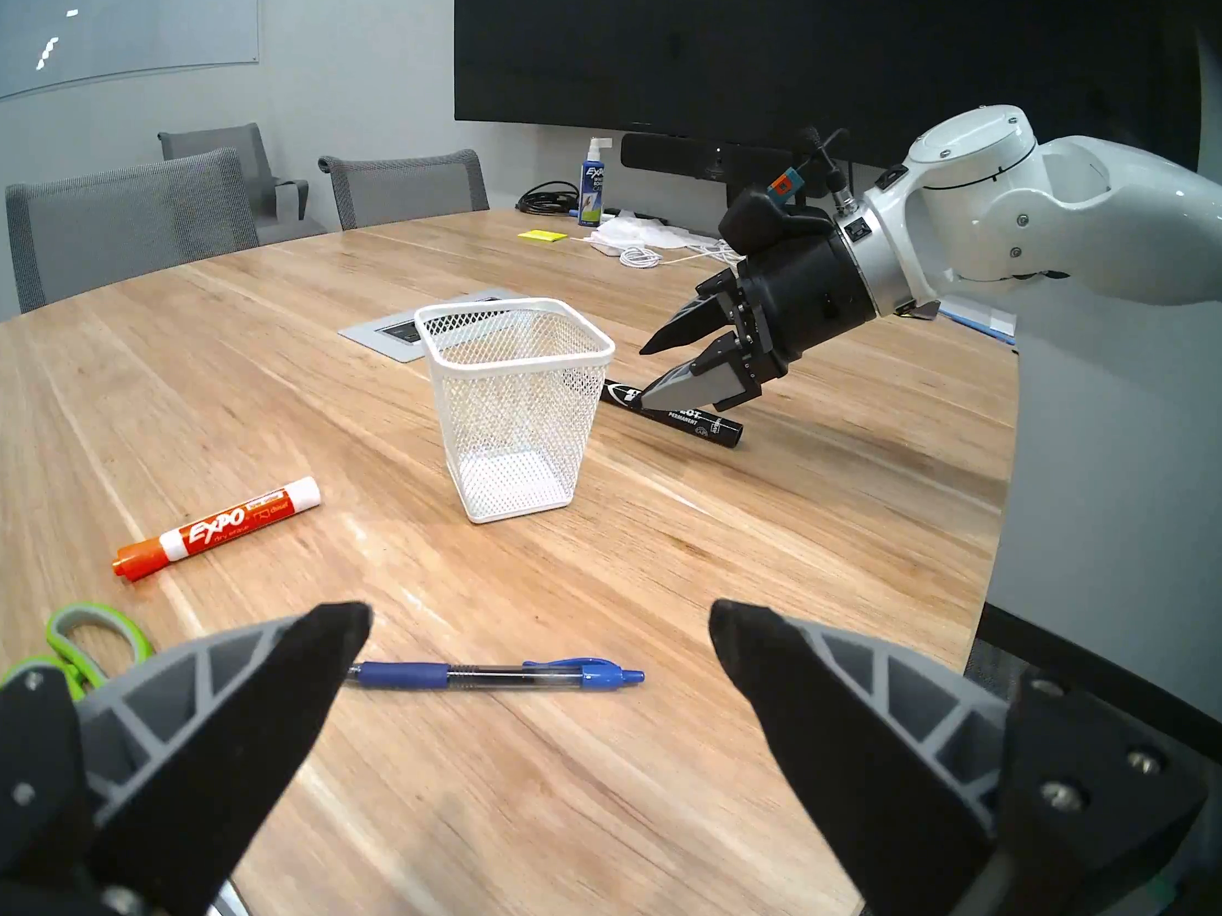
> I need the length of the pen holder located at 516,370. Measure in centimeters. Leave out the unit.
13.6
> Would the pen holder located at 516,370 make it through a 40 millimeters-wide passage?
No.
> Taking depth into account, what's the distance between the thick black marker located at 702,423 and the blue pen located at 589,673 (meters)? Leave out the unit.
0.251
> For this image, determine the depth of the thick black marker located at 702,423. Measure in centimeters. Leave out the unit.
42.3
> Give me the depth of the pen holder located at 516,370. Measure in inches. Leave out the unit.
10.3
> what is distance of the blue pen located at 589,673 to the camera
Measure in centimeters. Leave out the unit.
23.4
